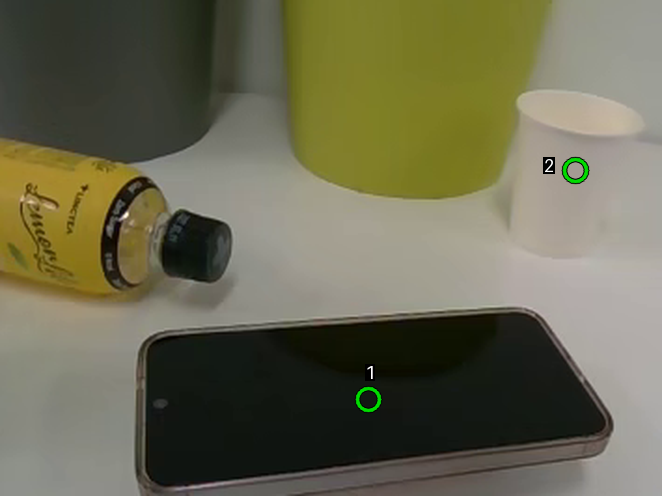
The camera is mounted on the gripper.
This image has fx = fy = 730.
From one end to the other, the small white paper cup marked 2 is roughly ten centimetres.
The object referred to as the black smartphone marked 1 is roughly sixteen centimetres long.
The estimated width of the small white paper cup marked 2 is six centimetres.
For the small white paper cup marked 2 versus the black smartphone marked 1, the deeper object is the small white paper cup.
